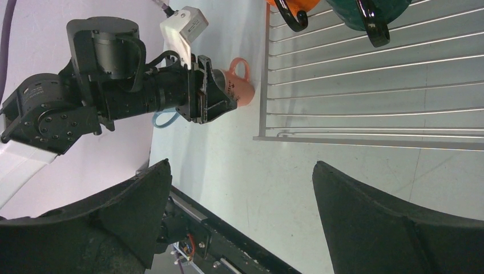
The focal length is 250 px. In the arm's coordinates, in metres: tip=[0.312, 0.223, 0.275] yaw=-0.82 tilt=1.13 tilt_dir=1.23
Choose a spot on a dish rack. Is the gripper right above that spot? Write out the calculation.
Dish rack: pixel (351, 93)
Spot straight below the gripper: (373, 154)
Error right in the image ≈ -0.026 m
Error up in the image ≈ 0.089 m
Image right, in the arm's axes = (cos(yaw), sin(yaw)) = (cos(-0.82), sin(-0.82)) = (0.682, -0.731)
Image up, in the arm's axes = (-sin(yaw), cos(yaw)) = (0.731, 0.682)
Move = error right × image right + error up × image up = -0.026 × (0.682, -0.731) + 0.089 × (0.731, 0.682) = (0.047, 0.080) m
New position = tip + move = (0.312, 0.223) + (0.047, 0.080) = (0.359, 0.303) m
Distance to move = √(0.047² + 0.080²) = 0.093 m
Lined up (within 0.02 m)? 0.093 ≥ 0.02, so no
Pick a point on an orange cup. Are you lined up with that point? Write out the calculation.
Orange cup: pixel (236, 85)
Spot straight below the gripper: (373, 154)
Error right in the image ≈ -0.200 m
Error up in the image ≈ 0.118 m
Image right, in the arm's axes = (cos(yaw), sin(yaw)) = (cos(-0.82), sin(-0.82)) = (0.682, -0.731)
Image up, in the arm's axes = (-sin(yaw), cos(yaw)) = (0.731, 0.682)
Move = error right × image right + error up × image up = -0.200 × (0.682, -0.731) + 0.118 × (0.731, 0.682) = (-0.050, 0.227) m
New position = tip + move = (0.312, 0.223) + (-0.050, 0.227) = (0.262, 0.450) m
Distance to move = √((-0.050)² + 0.227²) = 0.232 m
Lined up (within 0.02 m)? 0.232 ≥ 0.02, so no
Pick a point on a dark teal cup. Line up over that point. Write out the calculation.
Dark teal cup: pixel (367, 15)
Spot straight below the gripper: (373, 154)
Error right in the image ≈ 0.030 m (measured parallel to the ground, though from here the point appears left of the landing spot)
Error up in the image ≈ 0.143 m
Image right, in the arm's axes = (cos(yaw), sin(yaw)) = (cos(-0.82), sin(-0.82)) = (0.682, -0.731)
Image up, in the arm's axes = (-sin(yaw), cos(yaw)) = (0.731, 0.682)
Move = error right × image right + error up × image up = 0.030 × (0.682, -0.731) + 0.143 × (0.731, 0.682) = (0.125, 0.076) m
New position = tip + move = (0.312, 0.223) + (0.125, 0.076) = (0.437, 0.299) m
Distance to move = √(0.125² + 0.076²) = 0.146 m
Lined up before the move (within 0.02 m)? 0.146 ≥ 0.02, so no
